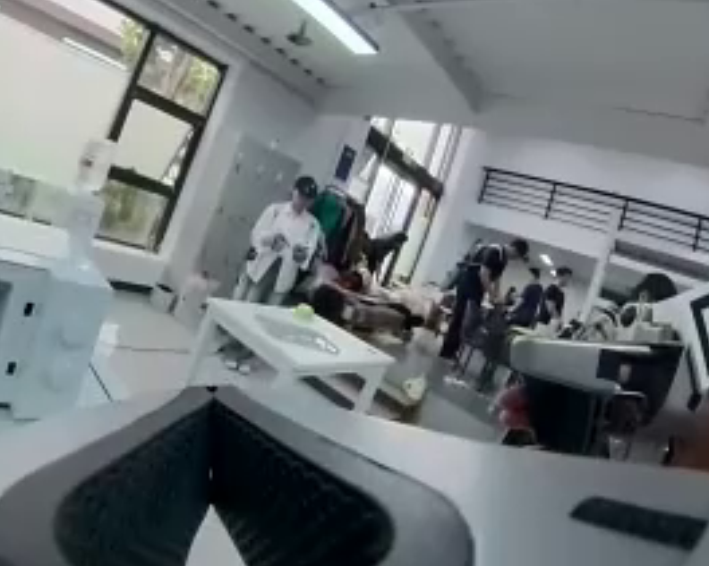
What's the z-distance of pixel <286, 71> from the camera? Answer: Close to 395.7 cm.
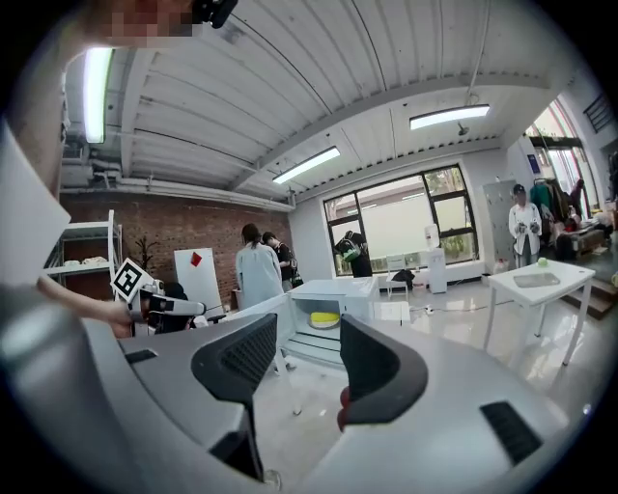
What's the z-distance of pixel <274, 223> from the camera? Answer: Close to 397.6 cm.
